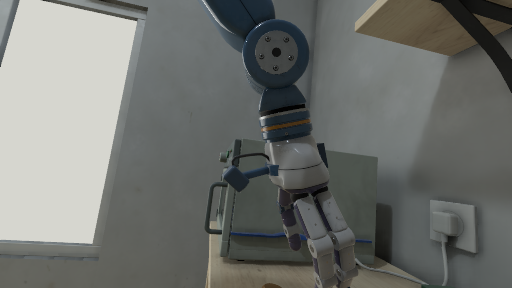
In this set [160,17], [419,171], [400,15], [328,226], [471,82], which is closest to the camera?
[328,226]

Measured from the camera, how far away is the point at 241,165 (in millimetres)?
469

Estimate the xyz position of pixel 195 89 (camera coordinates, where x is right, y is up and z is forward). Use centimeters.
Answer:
(-30.3, 27.3, 109.4)

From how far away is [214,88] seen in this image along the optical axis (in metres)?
1.11

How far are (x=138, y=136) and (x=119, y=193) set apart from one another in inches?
10.48

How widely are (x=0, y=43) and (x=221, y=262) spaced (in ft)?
4.53

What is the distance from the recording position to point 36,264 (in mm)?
884

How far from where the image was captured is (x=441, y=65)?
502mm

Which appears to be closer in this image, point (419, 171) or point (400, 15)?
point (400, 15)

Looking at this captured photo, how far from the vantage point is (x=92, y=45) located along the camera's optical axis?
42.35 inches

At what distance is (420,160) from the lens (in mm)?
521

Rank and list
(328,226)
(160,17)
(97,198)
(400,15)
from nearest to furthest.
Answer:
(328,226)
(400,15)
(97,198)
(160,17)

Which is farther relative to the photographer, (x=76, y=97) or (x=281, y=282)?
(x=76, y=97)

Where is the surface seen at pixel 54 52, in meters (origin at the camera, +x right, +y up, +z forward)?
(-0.959, 0.435, 1.038)

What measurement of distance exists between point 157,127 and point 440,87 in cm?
104.0

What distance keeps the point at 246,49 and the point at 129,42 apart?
1.18 m

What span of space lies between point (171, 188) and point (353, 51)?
979 millimetres

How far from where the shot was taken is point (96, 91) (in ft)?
3.46

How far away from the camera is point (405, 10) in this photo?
1.223 ft

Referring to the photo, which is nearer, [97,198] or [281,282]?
[281,282]

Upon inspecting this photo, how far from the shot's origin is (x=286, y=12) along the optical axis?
1248 millimetres

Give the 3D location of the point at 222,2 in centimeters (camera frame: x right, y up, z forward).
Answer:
(-3.4, 14.2, 21.8)

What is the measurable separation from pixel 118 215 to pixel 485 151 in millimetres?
1208
